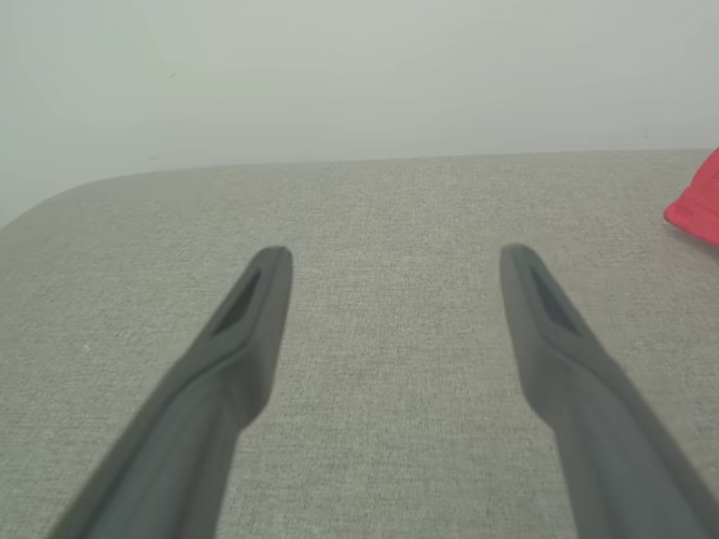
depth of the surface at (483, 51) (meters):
0.59
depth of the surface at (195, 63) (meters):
0.65
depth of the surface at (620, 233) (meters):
0.32
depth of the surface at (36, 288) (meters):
0.37
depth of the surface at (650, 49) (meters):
0.55
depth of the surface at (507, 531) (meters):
0.19
